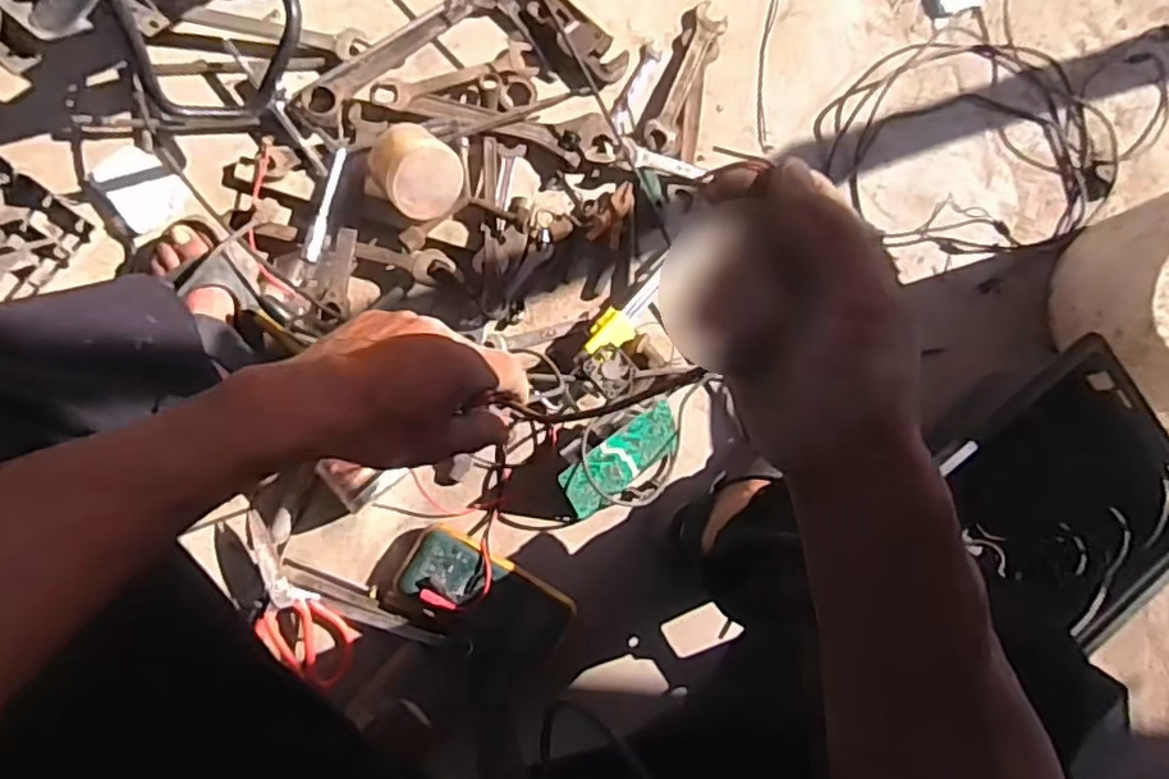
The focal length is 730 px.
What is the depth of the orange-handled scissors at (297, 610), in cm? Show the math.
Edge pixels: (245, 527), (353, 657)
True span across the view ≈ 18.1 cm
Apparent span = sqrt((353 - 245)^2 + (657 - 527)^2) = 169 px
Distance from the camera = focal length * true span / apparent span = 730 * 18.1 / 169 = 78.2 cm
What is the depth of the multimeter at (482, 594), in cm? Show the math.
Edge pixels: (403, 558), (554, 646)
True span across the view ≈ 19.1 cm
Apparent span = sqrt((554 - 403)^2 + (646 - 558)^2) = 175 px
Distance from the camera = focal length * true span / apparent span = 730 * 19.1 / 175 = 79.7 cm
